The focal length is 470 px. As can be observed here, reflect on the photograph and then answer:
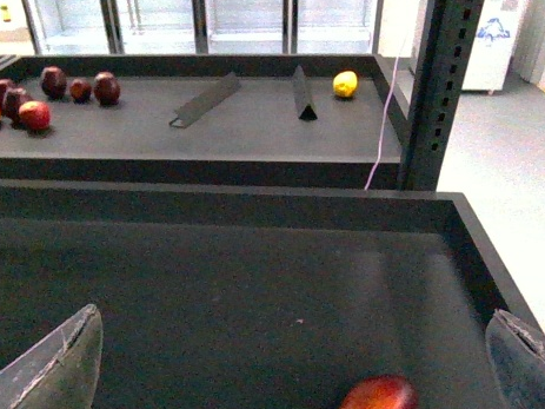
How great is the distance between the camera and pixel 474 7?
0.649m

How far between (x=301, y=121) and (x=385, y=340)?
712 mm

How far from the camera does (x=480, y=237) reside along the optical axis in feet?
2.305

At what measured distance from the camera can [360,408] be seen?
0.468 m

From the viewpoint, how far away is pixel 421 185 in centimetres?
81.2

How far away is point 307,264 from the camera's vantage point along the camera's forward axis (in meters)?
0.743

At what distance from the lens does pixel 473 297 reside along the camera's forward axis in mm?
673

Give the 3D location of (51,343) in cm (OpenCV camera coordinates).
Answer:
(-3.9, 2.4, 7.9)

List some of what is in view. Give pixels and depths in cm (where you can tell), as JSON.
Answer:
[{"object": "lemon", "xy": [346, 84], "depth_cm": 132.8}, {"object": "back shelf", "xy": [233, 126]}, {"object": "white bin", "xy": [491, 20]}, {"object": "dark upright post", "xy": [452, 50], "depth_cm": 67.8}]

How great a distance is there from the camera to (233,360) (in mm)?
577

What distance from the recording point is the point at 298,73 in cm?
141.9

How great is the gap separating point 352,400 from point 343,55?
1.213 meters

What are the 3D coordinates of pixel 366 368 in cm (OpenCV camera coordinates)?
(11.4, 19.9, 56.7)

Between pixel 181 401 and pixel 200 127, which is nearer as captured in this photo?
pixel 181 401

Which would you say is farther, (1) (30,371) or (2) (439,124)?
(2) (439,124)

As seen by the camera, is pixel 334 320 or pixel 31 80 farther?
pixel 31 80

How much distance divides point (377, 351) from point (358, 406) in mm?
133

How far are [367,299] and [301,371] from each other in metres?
0.168
